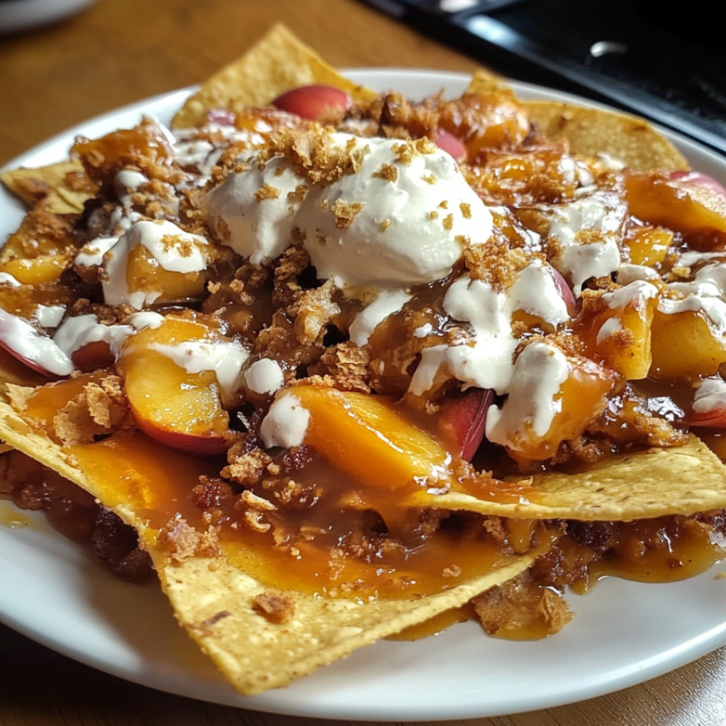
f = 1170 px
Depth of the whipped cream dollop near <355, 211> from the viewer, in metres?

About 0.269 m

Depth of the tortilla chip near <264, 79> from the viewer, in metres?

About 0.409 m

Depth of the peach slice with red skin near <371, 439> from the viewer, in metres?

About 0.251 m

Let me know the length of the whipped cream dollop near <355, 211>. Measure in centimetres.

About 6.7 cm

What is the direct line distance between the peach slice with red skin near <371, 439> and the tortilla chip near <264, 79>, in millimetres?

About 200 mm

